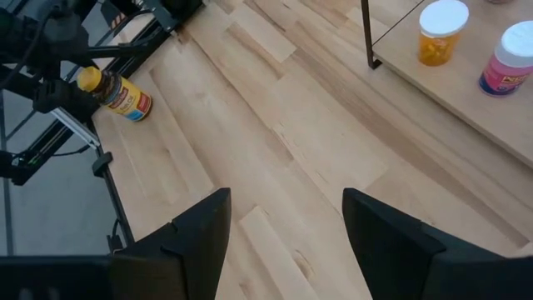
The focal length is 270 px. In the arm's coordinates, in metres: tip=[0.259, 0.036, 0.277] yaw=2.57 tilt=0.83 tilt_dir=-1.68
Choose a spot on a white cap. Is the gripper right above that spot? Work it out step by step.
White cap: at (445, 15)
Going straight down, the gripper lands at: (366, 236)
Offset right in the picture ~ 0.118 m
Offset up in the picture ~ 0.219 m
Picture right, in the arm's axes = (cos(yaw), sin(yaw)) = (cos(2.57), sin(2.57)) = (-0.841, 0.541)
Picture up, in the arm's axes = (-sin(yaw), cos(yaw)) = (-0.541, -0.841)
Move = offset right * picture right + offset up * picture up = 0.118 * (-0.841, 0.541) + 0.219 * (-0.541, -0.841) = (-0.218, -0.120) m
Goal = tip + move = (0.259, 0.036) + (-0.218, -0.120) = (0.041, -0.084) m
Distance to move = sqrt((-0.218)**2 + (-0.120)**2) = 0.249 m
Lined up (within 0.02 m)? 0.249 >= 0.02, so no
